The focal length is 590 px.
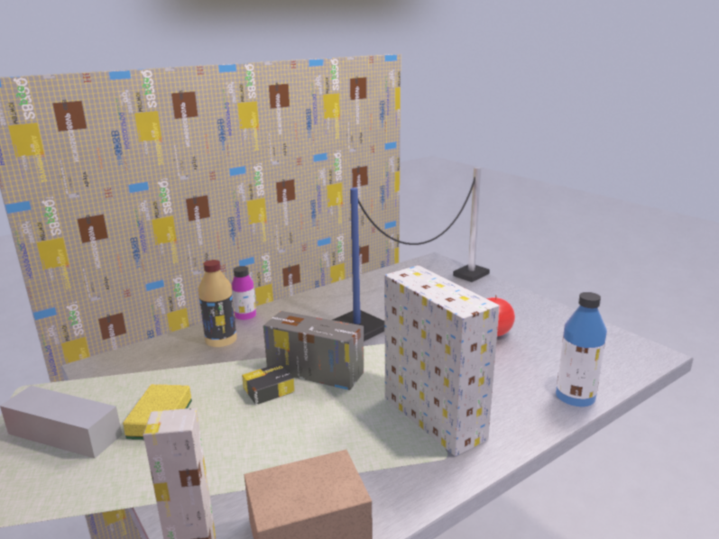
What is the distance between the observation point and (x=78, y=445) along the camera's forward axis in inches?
32.61

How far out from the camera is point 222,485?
77.3 centimetres

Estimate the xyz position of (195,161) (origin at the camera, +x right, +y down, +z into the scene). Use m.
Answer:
(-0.346, -0.227, 1.250)

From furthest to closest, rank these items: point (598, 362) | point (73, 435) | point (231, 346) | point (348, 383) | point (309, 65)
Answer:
point (309, 65)
point (231, 346)
point (348, 383)
point (598, 362)
point (73, 435)

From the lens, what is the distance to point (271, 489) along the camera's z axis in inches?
26.20

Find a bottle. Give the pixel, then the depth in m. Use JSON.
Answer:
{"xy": [582, 353], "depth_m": 0.881}

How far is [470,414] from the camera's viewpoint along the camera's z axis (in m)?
0.803

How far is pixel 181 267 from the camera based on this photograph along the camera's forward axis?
1.304 metres

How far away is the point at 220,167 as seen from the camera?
1286 millimetres

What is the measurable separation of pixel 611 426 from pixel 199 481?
211.8cm

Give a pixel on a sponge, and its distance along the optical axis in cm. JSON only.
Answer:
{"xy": [154, 403], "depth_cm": 89.3}

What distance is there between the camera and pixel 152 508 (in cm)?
73.8

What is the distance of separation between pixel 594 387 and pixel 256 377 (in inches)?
20.74

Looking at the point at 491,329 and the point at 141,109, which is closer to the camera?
the point at 491,329

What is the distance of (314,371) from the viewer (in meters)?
0.981

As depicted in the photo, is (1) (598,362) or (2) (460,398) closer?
(2) (460,398)

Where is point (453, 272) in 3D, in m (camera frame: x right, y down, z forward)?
(0.219, 0.007, 1.384)

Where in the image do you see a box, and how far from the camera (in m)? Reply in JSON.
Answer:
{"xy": [268, 383], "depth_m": 0.941}

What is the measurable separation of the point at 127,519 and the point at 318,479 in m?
0.965

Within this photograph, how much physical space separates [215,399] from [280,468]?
288mm
